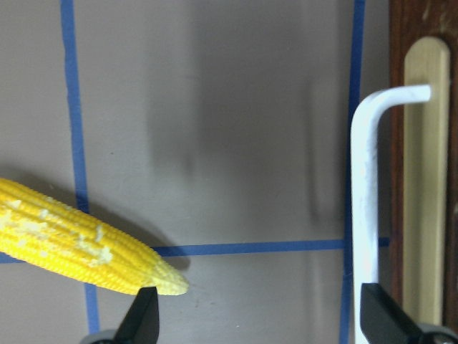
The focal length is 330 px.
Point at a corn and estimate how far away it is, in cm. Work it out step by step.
Location: (45, 233)
Edge pixels: (74, 278), (99, 221)
Apparent span = sqrt((99 - 74)^2 + (278 - 221)^2) = 62 px
True span ≈ 4.7 cm
Distance from the camera = focal length * true span / apparent span = 330 * 4.7 / 62 = 25.0 cm
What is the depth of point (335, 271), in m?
0.329
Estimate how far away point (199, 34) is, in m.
0.277
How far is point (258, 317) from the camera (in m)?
0.328
